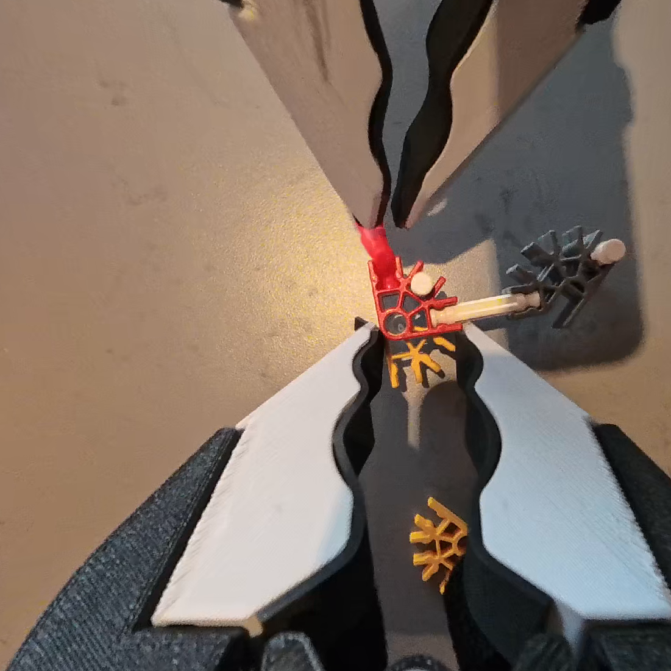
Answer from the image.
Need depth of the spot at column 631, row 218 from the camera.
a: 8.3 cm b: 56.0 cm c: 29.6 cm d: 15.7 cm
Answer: d: 15.7 cm
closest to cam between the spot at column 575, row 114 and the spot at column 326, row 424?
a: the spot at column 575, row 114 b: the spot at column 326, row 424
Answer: b: the spot at column 326, row 424
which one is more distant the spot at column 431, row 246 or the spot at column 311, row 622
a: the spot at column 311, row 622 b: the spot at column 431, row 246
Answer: b: the spot at column 431, row 246
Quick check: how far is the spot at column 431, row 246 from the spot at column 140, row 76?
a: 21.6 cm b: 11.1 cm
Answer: b: 11.1 cm
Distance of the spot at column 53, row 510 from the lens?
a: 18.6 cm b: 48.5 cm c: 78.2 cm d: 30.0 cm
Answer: a: 18.6 cm
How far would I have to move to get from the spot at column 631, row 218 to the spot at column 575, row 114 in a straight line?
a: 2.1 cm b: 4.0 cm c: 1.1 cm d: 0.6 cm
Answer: b: 4.0 cm
